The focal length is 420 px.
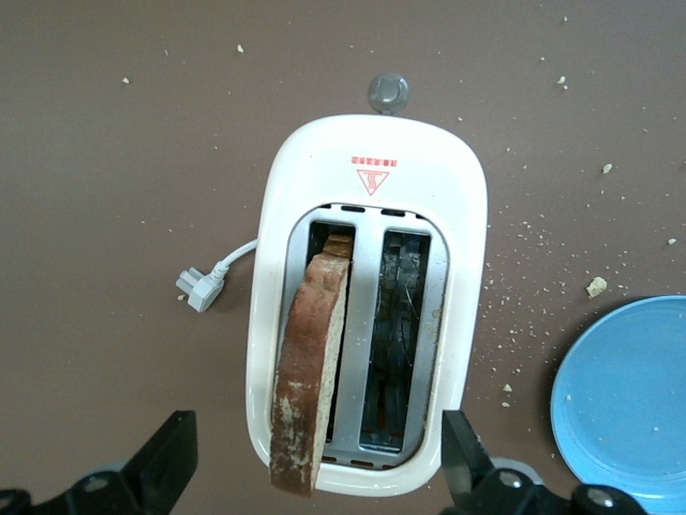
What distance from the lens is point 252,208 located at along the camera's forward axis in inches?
15.41

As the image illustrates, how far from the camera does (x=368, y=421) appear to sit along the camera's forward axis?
248 millimetres

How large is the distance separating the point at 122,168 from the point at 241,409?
263mm

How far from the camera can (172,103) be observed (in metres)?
0.387

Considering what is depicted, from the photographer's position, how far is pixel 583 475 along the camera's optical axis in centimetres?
37.0

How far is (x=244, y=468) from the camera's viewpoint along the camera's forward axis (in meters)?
0.424

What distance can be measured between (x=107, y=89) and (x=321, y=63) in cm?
20.5

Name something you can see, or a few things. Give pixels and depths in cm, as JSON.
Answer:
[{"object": "toaster", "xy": [364, 161], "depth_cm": 22.0}, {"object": "slice", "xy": [312, 376], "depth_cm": 16.4}]

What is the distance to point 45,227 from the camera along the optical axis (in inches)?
16.19

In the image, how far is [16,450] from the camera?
1.455 feet

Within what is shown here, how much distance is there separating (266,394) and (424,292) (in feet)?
0.356

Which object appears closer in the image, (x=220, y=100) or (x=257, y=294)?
(x=257, y=294)

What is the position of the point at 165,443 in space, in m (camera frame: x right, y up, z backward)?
(-0.055, -0.055, -0.126)

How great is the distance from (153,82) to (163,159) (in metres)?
0.071

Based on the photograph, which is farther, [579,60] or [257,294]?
[579,60]

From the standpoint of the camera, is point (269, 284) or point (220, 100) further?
point (220, 100)

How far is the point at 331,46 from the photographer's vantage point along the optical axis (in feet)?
1.215

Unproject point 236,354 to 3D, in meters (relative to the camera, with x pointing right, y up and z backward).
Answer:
(-0.109, -0.091, -0.409)
